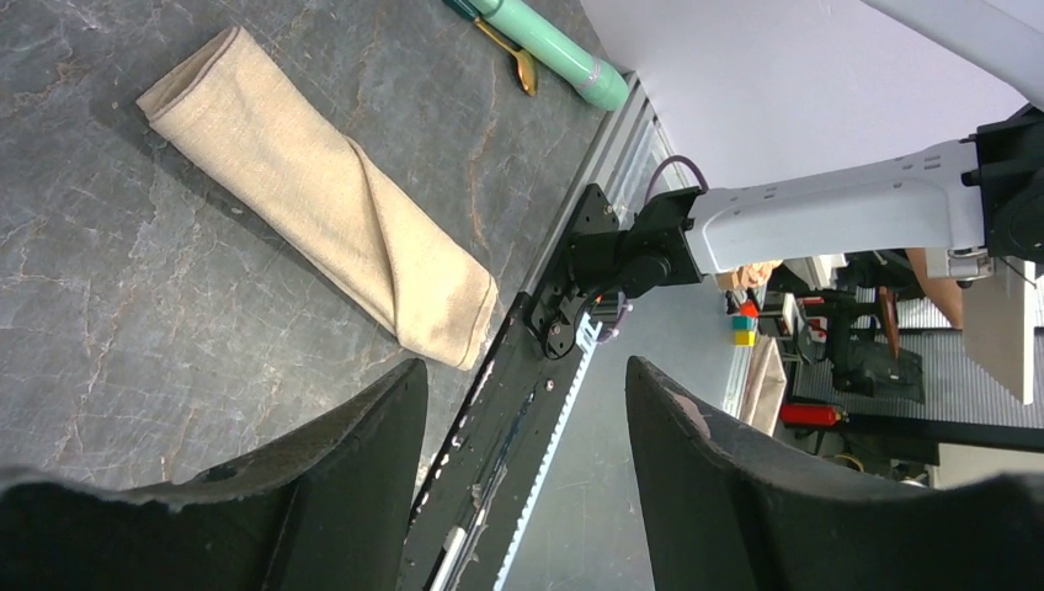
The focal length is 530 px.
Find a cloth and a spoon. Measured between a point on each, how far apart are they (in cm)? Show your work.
Cloth: at (227, 107), depth: about 27.8 cm
Spoon: at (527, 83), depth: about 51.6 cm
Difference across the image: about 19.1 cm
Depth difference = 51.6 - 27.8 = 23.8 cm
Distance = sqrt(difference across the image^2 + depth difference^2) = sqrt(19.1^2 + 23.8^2) = 30.5 cm
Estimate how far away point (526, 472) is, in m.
0.495
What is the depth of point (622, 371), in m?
0.643
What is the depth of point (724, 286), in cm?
90.9
